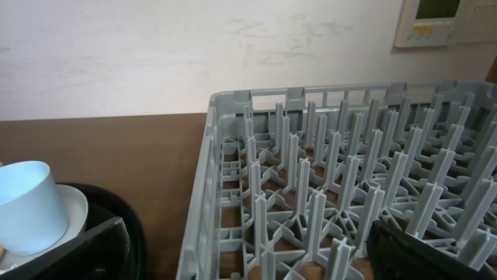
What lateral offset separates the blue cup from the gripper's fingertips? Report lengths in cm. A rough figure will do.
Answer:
Probably 22cm to the left.
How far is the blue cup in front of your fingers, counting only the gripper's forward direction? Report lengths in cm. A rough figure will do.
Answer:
13cm forward.
